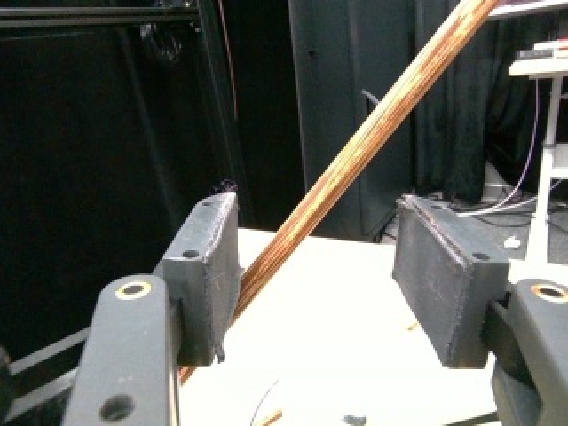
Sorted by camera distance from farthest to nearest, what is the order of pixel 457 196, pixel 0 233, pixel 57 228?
pixel 457 196 > pixel 57 228 > pixel 0 233

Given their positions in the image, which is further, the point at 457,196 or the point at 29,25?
the point at 457,196

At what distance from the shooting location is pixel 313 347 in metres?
0.388

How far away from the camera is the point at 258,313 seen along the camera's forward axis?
0.453 metres

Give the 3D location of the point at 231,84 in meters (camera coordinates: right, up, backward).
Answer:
(-0.191, 0.470, -1.409)

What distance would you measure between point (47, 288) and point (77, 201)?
24.8 centimetres

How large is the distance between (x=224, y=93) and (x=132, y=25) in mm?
375

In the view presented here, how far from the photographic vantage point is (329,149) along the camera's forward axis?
5.118 ft

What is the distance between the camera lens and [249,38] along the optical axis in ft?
4.302

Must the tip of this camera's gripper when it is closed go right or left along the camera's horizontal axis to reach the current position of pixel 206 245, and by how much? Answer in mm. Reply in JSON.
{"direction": "left", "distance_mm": 26}

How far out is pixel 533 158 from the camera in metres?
1.755

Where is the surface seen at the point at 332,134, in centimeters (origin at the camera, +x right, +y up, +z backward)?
(19.3, 31.1, -152.2)

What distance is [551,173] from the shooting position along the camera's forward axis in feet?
5.042

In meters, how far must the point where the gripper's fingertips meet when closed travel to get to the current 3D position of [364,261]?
0.417

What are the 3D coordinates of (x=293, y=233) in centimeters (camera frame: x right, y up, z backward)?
(0.3, -0.6, -10.5)

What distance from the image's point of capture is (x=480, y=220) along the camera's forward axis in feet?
5.992

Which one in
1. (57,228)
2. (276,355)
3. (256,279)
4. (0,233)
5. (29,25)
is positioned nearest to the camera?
(256,279)

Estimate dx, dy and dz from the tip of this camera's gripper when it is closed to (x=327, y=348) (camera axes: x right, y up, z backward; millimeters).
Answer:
(34, -128, -270)

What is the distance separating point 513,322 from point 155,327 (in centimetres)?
6.2

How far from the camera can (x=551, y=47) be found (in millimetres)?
1257

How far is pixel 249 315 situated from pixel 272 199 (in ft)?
3.716

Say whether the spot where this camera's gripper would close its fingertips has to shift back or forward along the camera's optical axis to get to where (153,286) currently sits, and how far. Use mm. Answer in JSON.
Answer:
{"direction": "back", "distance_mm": 40}

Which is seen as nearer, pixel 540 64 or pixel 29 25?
pixel 29 25

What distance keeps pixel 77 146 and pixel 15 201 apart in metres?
0.212

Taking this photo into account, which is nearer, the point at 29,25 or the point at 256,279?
the point at 256,279

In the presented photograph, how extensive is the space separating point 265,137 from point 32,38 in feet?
2.522

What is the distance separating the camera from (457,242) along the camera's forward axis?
8.1cm
